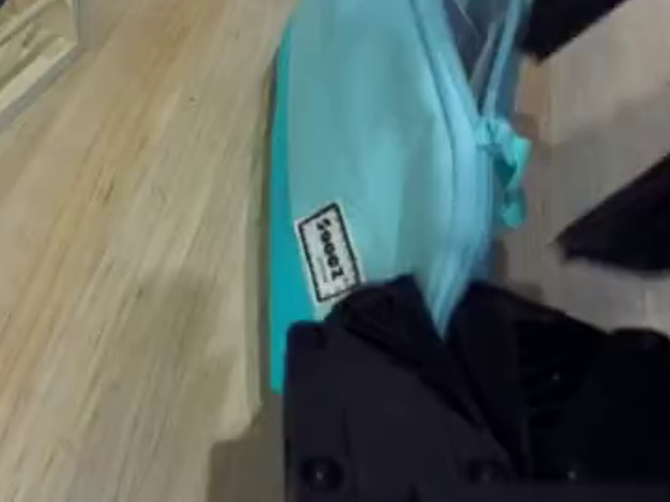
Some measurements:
Straight-line distance, the bag seen at 382,164 to pixel 159,309: 10 cm.
The camera is separated from pixel 274,157 by 28 cm.
Of the pair the bag seen at 382,164 and pixel 229,227, the one farther out is pixel 229,227.
Relative to the camera, pixel 328,80 sits at a depth of 26 cm.
The distance from the camera to pixel 358,21 comes out to 25 cm.
The distance from the camera to pixel 159,309 comes out to 25 cm.
